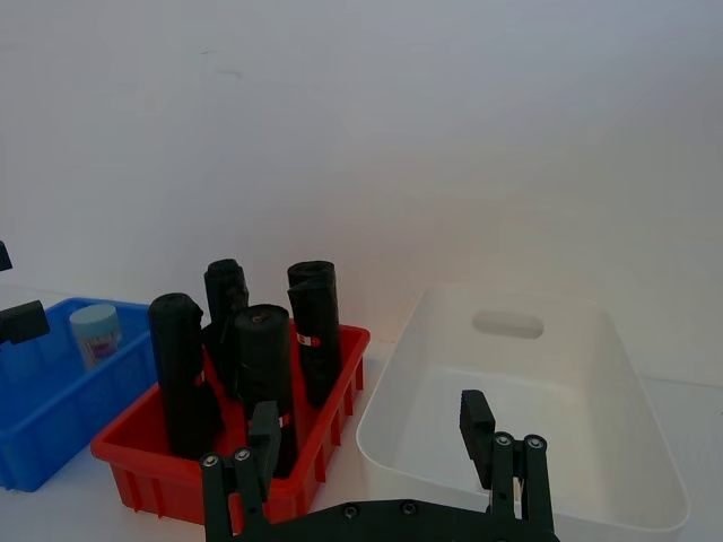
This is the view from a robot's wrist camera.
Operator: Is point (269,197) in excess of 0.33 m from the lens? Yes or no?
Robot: yes
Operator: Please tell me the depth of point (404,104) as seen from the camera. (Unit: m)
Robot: Close to 0.500 m.
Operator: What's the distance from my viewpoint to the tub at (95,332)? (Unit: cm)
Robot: Maybe 51.4 cm.
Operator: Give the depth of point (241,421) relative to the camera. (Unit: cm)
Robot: Point (241,421) sits about 46.9 cm away.
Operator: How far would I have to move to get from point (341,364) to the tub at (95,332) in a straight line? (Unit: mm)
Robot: About 291 mm, straight-line.
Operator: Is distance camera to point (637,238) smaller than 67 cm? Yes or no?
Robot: yes
